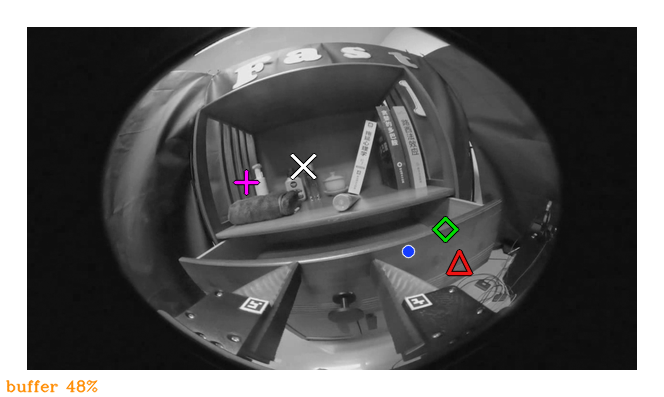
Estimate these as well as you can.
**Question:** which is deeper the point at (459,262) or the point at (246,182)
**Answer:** the point at (246,182)

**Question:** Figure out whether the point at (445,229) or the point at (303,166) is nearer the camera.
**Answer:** the point at (445,229)

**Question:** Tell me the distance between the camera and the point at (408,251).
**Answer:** approx. 14.4 cm

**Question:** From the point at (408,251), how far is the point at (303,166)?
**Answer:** approx. 44.1 cm

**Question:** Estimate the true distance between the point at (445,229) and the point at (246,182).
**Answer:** approx. 54.3 cm

